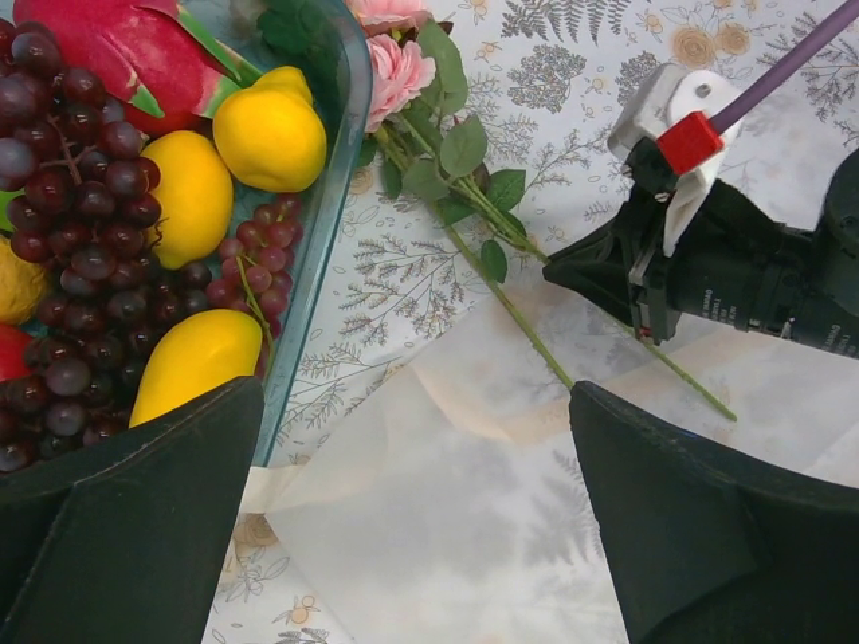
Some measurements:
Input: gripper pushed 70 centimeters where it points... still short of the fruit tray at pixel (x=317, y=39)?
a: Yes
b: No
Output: b
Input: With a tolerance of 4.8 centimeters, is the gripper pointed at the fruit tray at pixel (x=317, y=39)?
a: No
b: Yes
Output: a
